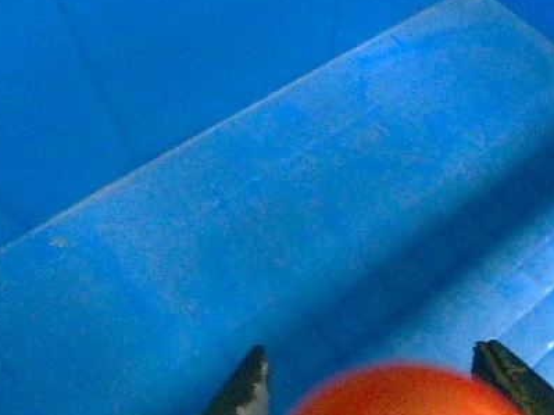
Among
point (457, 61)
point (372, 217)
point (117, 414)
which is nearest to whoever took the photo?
point (117, 414)

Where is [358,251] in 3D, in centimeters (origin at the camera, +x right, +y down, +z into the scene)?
(4.3, 2.4, 29.4)

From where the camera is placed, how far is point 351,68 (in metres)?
0.355

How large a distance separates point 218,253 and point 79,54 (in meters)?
0.115

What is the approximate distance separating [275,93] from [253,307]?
0.135m

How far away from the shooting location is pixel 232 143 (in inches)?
12.91

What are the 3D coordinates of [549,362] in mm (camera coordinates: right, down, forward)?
(132, 76, 259)

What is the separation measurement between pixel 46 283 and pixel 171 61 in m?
0.125

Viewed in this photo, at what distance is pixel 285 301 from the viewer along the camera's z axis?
0.925 feet

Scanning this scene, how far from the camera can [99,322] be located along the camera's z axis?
27.9 cm

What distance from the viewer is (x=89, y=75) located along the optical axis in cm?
25.0

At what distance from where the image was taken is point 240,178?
12.50 inches

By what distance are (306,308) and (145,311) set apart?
7.9 centimetres

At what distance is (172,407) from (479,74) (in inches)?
10.54

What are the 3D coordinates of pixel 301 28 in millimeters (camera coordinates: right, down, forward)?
(14, -99, 317)

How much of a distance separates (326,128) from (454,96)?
84 millimetres

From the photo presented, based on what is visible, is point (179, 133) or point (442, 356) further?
point (179, 133)

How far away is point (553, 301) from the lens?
275 mm

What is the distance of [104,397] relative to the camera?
0.262m

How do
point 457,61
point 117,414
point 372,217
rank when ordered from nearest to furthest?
point 117,414 < point 372,217 < point 457,61

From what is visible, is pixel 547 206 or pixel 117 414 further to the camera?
pixel 547 206

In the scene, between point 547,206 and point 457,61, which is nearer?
point 547,206

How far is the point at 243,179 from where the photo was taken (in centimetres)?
31.7
